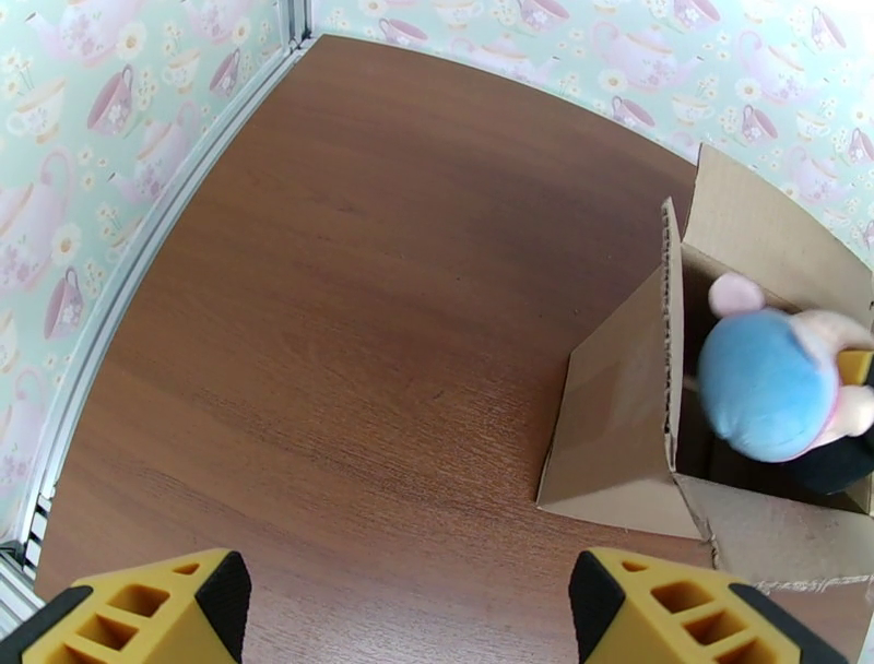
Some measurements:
Can you tell me the distance from the gripper's fingers to the box seen at (635,460)? (in centimetres)
14.4 cm
